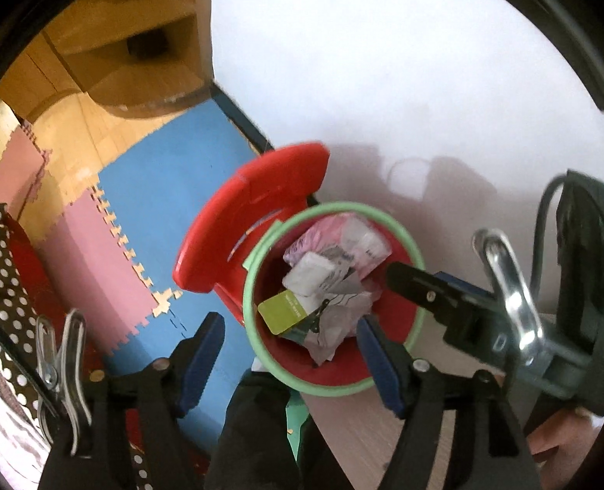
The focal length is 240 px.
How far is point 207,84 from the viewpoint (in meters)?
0.701

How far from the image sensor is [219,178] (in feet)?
2.615

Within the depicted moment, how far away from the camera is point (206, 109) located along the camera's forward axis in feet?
2.652

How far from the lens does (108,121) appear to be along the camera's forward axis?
0.702 meters

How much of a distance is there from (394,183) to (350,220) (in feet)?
0.552

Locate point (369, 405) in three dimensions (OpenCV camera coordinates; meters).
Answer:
(0.126, 0.288, 0.346)

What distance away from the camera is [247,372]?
0.742 meters

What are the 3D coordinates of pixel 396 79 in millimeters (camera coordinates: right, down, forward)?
(147, -255, 278)

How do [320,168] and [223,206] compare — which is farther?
[320,168]

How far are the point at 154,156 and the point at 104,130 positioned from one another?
0.364 m

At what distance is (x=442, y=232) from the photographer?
16.45 inches

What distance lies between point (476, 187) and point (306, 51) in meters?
0.396

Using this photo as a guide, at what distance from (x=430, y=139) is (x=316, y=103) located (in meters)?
0.268

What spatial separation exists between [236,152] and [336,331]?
0.724 m

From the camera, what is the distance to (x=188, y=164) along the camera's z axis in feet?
2.537

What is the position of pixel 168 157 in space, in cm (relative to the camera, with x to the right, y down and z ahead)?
(-50.1, -33.7, 75.6)

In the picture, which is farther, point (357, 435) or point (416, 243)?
point (416, 243)

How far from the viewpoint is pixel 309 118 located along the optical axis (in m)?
0.520

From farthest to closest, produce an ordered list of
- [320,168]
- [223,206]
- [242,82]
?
1. [242,82]
2. [320,168]
3. [223,206]

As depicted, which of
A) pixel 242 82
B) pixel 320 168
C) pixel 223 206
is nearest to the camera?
pixel 223 206

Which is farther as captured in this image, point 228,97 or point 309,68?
point 228,97

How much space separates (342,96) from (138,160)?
2.582 ft

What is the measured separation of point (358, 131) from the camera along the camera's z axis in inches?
17.06
